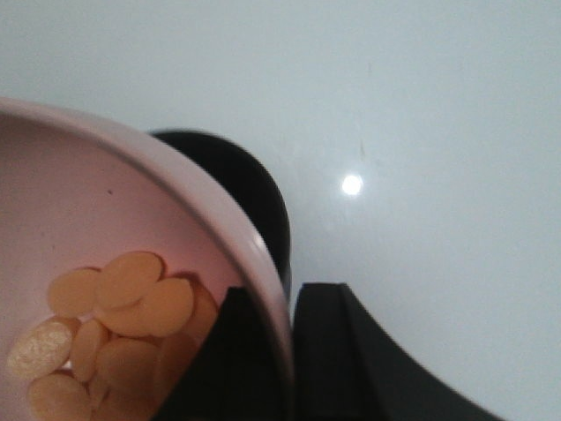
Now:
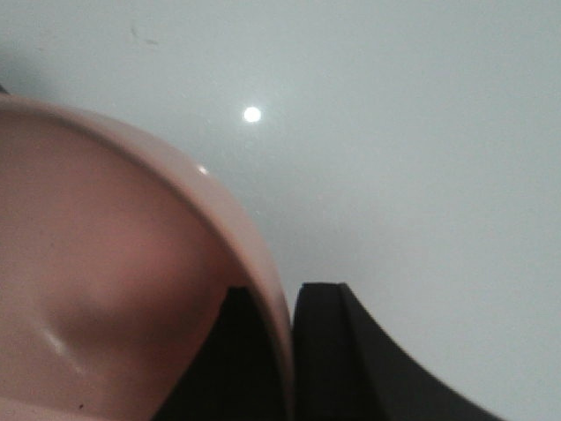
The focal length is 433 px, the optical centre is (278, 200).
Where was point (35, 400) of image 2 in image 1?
out of view
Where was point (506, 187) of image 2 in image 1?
out of view
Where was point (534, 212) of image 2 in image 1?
out of view
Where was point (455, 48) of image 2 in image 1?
out of view
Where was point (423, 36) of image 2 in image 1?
out of view
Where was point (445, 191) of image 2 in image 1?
out of view
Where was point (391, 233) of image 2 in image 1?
out of view
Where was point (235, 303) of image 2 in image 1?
on the gripper
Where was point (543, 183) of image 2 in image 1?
out of view
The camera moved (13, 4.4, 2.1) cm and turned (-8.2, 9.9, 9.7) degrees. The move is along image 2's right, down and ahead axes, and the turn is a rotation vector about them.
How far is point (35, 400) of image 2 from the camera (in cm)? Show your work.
Same point in image 1: out of view, so can't triangulate
Depth ~ 14.8 cm
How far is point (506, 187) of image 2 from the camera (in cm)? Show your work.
Same point in image 1: out of view, so can't triangulate
Depth ~ 32.4 cm
